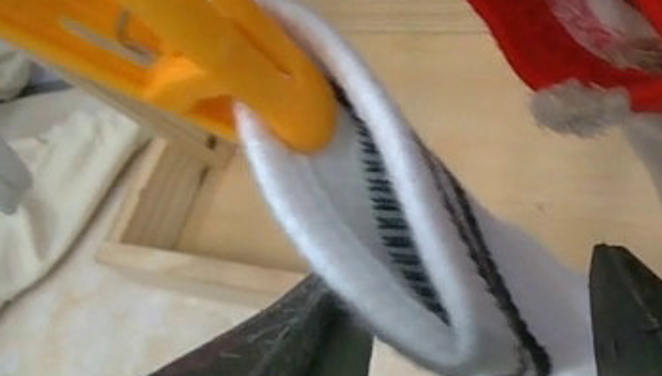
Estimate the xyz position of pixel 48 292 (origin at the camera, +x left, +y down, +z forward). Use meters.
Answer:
(0.212, 0.080, 0.700)

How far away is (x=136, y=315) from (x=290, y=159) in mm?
541

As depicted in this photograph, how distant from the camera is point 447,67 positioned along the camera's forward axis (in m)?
0.581

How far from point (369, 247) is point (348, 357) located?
0.019 m

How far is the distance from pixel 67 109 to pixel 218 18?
71.8 cm

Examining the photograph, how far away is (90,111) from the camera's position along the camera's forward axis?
0.767 metres

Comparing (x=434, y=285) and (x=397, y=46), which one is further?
(x=397, y=46)

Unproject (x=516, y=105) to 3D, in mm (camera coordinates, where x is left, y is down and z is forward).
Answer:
(-123, -54, 535)

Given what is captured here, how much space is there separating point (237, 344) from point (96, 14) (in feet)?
0.152

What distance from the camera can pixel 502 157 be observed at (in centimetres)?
52.4

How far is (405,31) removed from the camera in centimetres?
61.5

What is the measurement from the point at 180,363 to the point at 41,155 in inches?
27.21

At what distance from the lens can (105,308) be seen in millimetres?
660

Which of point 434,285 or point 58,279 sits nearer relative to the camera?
point 434,285

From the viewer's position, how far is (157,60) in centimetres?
11.9

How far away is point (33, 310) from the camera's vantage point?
2.297 ft

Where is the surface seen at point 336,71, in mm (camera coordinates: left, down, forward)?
(-1, -18, 126)

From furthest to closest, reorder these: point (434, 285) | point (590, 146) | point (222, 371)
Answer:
point (590, 146)
point (434, 285)
point (222, 371)

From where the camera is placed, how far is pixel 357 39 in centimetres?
64.1

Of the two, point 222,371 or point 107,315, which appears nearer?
point 222,371

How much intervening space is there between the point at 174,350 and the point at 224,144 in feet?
0.499

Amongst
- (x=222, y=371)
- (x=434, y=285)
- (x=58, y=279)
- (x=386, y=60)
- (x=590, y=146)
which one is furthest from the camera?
(x=58, y=279)

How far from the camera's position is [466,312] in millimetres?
119
